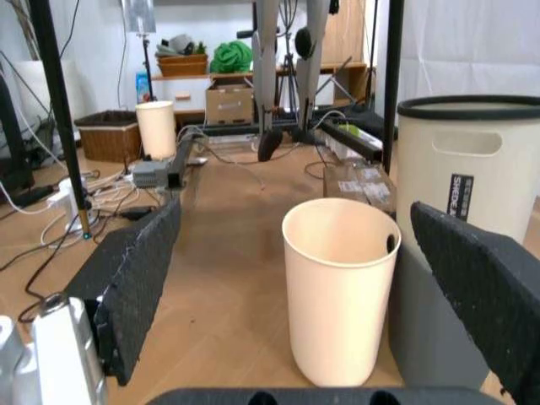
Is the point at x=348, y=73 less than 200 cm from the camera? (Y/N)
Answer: N
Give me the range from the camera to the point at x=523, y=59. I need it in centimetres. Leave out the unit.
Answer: 112.3
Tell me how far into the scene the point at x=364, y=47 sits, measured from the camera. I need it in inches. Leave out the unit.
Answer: 92.6
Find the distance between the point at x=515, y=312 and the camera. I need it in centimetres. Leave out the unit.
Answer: 7.5
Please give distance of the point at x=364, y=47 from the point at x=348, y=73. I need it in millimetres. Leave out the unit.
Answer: 202
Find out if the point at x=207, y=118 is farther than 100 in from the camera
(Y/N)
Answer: N
